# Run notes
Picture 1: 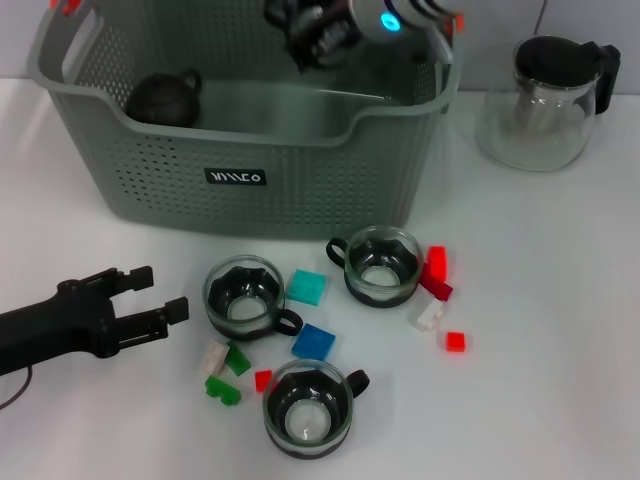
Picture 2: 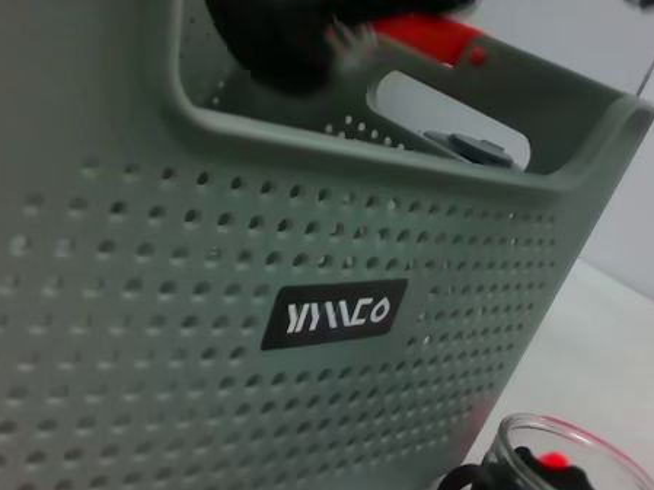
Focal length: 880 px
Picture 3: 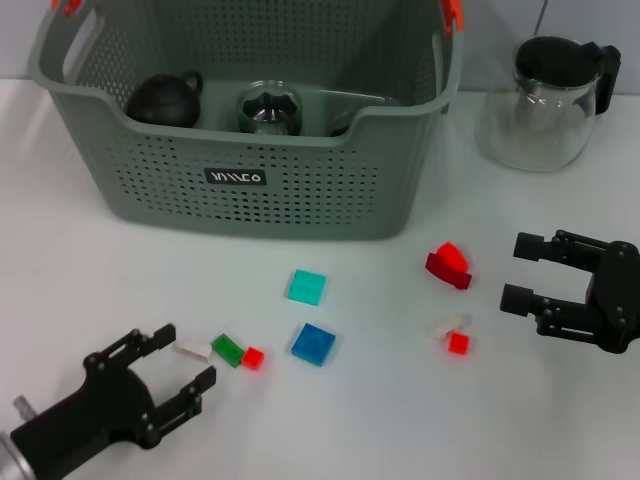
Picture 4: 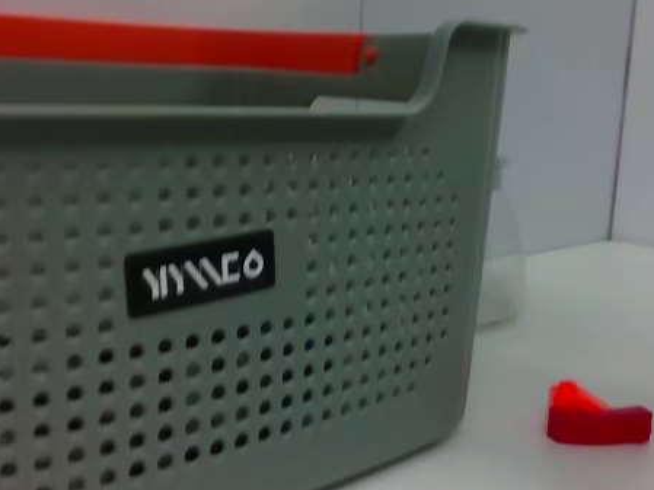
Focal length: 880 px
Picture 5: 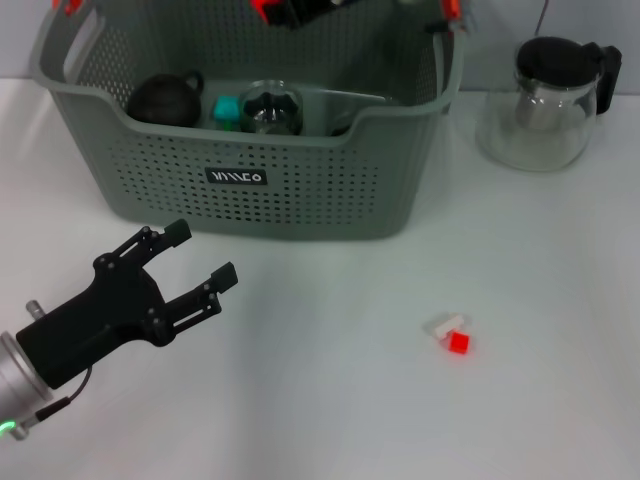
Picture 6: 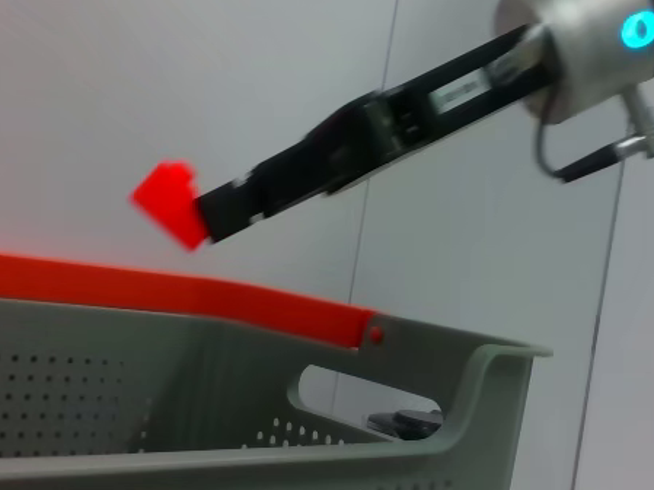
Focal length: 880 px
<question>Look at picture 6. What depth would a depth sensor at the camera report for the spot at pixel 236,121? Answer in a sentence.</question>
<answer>It's about 22.5 in away.</answer>
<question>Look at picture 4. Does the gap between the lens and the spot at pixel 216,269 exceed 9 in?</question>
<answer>yes</answer>
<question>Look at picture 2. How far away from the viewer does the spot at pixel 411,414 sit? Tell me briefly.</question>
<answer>About 13.5 in from the camera.</answer>
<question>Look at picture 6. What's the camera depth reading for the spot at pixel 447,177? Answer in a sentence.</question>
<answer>The camera is 28.6 in from the spot at pixel 447,177.</answer>
